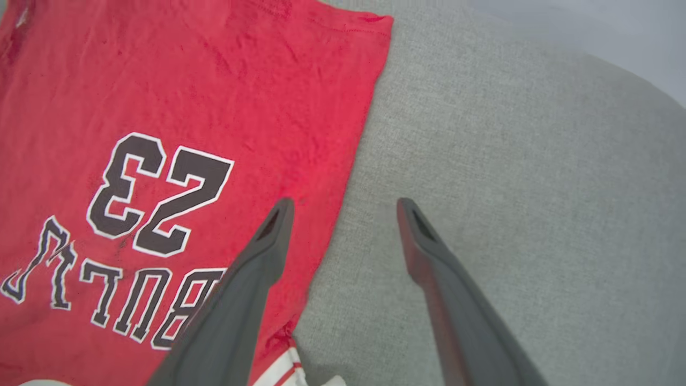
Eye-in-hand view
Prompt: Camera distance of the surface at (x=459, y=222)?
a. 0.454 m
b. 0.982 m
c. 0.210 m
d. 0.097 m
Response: c

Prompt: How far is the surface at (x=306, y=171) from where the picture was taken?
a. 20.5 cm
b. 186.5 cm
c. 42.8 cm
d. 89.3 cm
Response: a

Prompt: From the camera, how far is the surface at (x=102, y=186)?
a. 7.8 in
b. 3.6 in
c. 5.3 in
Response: a

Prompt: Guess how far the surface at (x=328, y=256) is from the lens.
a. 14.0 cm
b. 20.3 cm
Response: b

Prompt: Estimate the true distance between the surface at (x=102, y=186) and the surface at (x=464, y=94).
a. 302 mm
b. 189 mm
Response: a

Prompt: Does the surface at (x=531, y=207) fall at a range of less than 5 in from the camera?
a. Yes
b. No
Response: b

